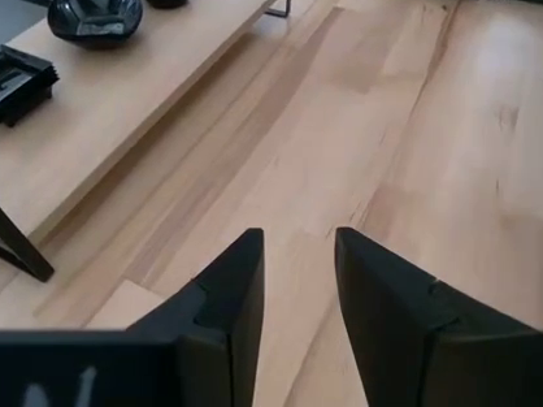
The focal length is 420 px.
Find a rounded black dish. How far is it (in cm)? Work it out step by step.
Position in the image: (95, 12)
Edge pixels: (47, 17), (140, 17)
Apparent size = 140 − 47 = 93 px
Real size ≈ 8.8 cm
Distance = focal length × real size / apparent size = 420 × 8.8 / 93 = 39.7 cm
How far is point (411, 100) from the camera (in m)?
0.417
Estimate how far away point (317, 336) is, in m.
0.270
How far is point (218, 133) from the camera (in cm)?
39.0
